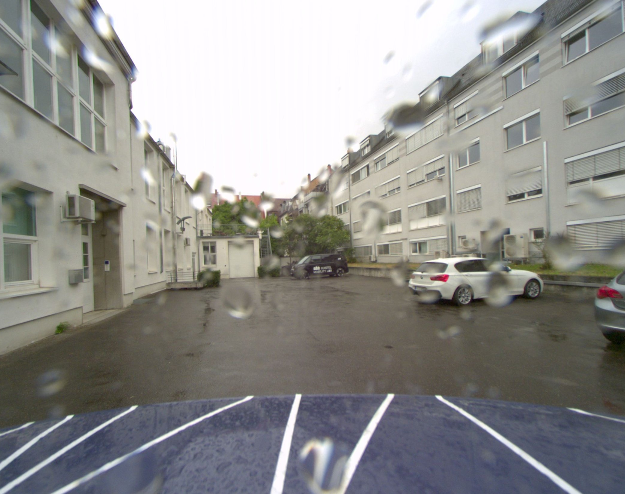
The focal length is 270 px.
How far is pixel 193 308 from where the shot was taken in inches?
382

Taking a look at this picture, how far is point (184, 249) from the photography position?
63.6 ft

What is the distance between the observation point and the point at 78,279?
634cm

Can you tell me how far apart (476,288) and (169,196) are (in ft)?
54.4

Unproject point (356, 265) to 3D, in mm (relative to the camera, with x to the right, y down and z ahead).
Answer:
(4132, 1822, 26048)

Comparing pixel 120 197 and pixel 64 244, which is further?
pixel 120 197

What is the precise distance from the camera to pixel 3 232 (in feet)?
16.9

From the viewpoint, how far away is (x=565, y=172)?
14231 mm

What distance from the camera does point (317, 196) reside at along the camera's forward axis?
4273 cm

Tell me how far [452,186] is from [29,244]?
73.9 feet

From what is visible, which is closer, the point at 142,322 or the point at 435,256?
the point at 142,322

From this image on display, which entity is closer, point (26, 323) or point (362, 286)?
point (26, 323)

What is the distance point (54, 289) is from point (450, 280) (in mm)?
9986

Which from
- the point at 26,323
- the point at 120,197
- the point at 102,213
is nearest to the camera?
the point at 26,323

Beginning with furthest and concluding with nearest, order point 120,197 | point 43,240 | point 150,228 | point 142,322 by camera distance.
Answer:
1. point 150,228
2. point 120,197
3. point 142,322
4. point 43,240

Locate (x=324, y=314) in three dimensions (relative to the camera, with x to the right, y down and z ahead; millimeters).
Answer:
(345, 2014, 8114)

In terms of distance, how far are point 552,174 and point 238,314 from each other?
16.8 m

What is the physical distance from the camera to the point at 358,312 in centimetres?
817

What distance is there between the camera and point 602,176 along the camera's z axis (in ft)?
42.8

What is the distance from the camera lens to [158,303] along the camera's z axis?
10.6m

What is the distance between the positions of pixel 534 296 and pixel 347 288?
25.3ft

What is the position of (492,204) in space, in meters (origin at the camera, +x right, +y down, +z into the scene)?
(11.16, -2.60, 17.69)

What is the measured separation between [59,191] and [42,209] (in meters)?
0.57
